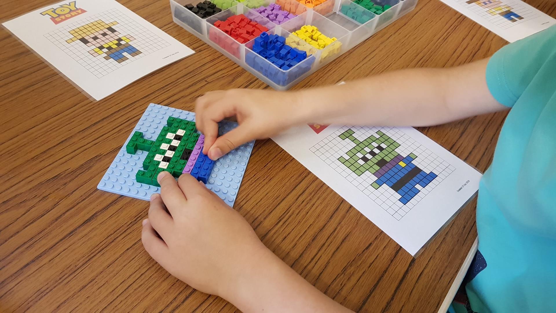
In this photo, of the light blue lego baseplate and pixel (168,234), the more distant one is the light blue lego baseplate.
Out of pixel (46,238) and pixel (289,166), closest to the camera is pixel (46,238).
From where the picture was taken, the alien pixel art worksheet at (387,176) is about 43.2 centimetres away.
